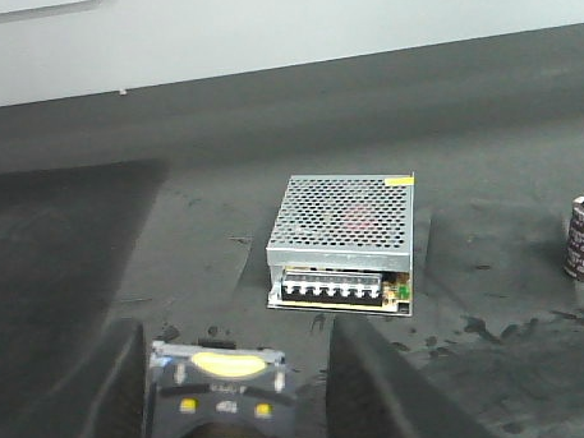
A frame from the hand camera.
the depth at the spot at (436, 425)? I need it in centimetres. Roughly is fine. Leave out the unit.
8

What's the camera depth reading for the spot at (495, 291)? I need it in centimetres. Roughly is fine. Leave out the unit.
44

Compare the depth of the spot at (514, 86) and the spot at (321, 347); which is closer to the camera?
spot at (321, 347)

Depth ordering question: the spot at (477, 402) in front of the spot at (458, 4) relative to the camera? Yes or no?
yes

